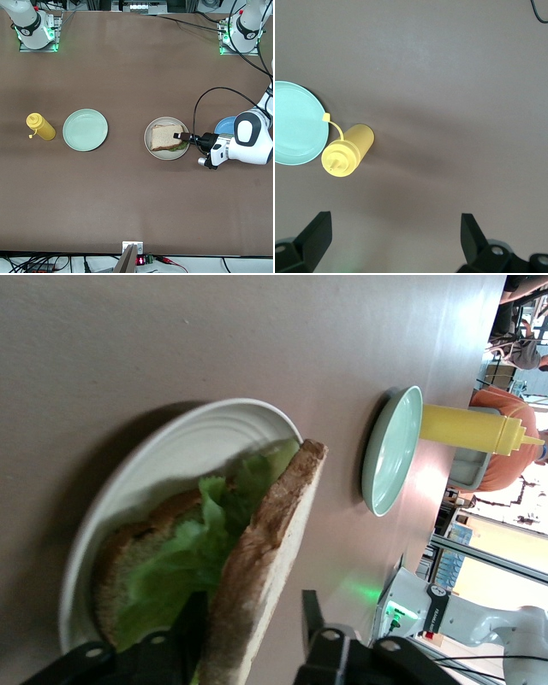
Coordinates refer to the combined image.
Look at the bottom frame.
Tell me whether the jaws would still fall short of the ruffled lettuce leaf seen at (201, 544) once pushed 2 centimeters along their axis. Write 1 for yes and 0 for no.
1
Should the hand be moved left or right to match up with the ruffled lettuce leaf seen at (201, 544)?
Left
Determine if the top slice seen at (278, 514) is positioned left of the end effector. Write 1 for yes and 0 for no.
0
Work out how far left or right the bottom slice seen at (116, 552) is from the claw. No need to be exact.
Left 7 centimeters
